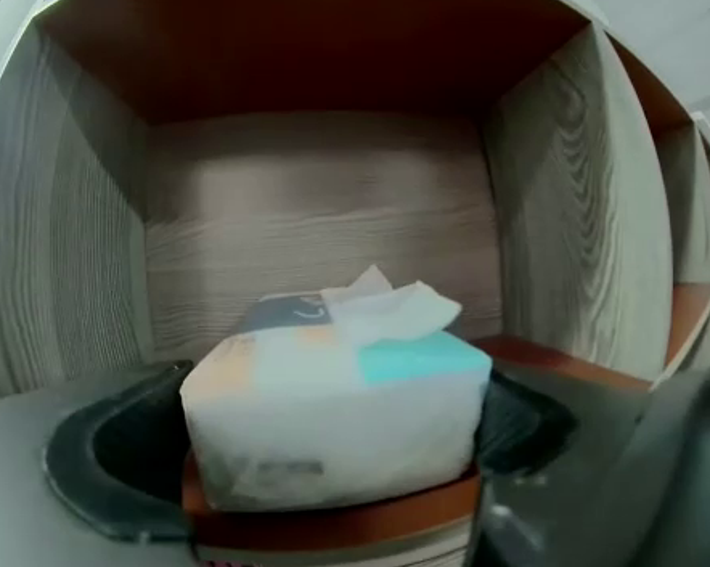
If you stretched a string from pixel x=293, y=92 straight to pixel x=206, y=204, how long would it be in centimeters? Answer: about 10.5 centimetres
In terms of distance from the camera, does pixel x=126, y=286 exceed pixel x=249, y=121? Reply YES or NO. Answer: NO
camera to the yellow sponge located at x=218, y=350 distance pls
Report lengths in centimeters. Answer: I don't see the yellow sponge anywhere in the frame.
